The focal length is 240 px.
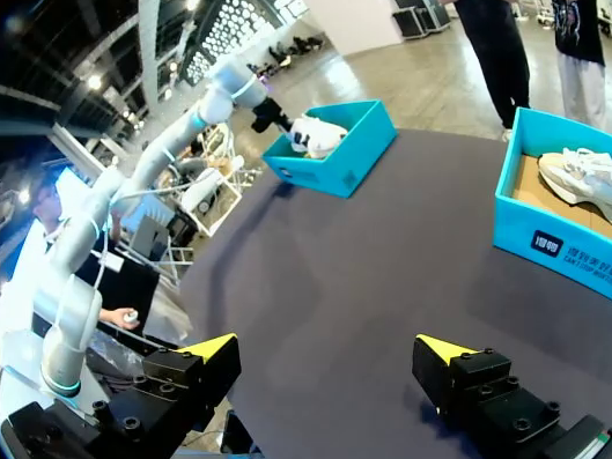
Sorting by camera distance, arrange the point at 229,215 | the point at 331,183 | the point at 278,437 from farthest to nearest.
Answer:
the point at 229,215
the point at 331,183
the point at 278,437

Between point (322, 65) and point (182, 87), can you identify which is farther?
point (182, 87)

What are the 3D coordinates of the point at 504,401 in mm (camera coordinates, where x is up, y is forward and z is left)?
(-51, 40, -59)

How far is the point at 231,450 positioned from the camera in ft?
2.587

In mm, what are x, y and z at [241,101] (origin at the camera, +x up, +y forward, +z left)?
(396, 658, 204)

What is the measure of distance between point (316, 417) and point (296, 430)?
5.8 cm

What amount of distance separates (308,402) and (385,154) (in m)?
0.699

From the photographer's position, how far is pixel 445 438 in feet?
0.738

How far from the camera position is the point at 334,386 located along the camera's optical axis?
393 millimetres

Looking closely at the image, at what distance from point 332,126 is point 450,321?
607mm

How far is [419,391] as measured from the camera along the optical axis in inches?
12.00

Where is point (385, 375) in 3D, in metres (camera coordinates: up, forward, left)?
(-0.255, 0.355, -0.137)

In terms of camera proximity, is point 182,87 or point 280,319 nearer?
point 280,319

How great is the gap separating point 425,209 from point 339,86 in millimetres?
4033

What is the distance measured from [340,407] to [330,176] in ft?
1.782

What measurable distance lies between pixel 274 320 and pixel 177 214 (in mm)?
3191

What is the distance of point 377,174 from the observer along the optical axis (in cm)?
66.8

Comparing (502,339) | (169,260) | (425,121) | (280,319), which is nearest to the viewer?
(502,339)

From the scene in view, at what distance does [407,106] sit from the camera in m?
2.241

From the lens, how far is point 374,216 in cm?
58.6

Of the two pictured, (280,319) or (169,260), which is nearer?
(280,319)

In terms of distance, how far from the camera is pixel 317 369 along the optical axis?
17.17 inches

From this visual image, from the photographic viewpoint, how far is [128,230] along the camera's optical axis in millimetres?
2837
